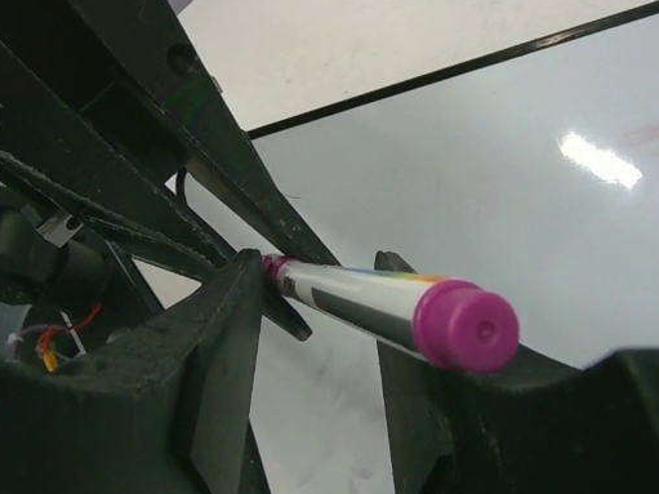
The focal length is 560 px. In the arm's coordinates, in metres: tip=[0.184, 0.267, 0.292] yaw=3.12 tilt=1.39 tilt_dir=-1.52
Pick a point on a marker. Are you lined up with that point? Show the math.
Marker: pixel (432, 315)
Spot straight below the gripper: (483, 407)
Offset right in the picture ≈ 0.042 m (measured parallel to the ground, though from here the point appears left of the landing spot)
Offset up in the picture ≈ -0.037 m (measured parallel to the ground, though from here the point appears above the landing spot)
Picture right, in the arm's axes = (cos(yaw), sin(yaw)) = (cos(3.12), sin(3.12)) = (-1.000, 0.022)
Picture up, in the arm's axes = (-sin(yaw), cos(yaw)) = (-0.022, -1.000)
Move = offset right · picture right + offset up · picture up = 0.042 · (-1.000, 0.022) + (-0.037) · (-0.022, -1.000) = (-0.041, 0.038) m
New position = tip + move = (0.184, 0.267) + (-0.041, 0.038) = (0.143, 0.305) m
Length of the move = √((-0.041)² + 0.038²) = 0.056 m
Lined up (within 0.02 m)? 0.056 ≥ 0.02, so no
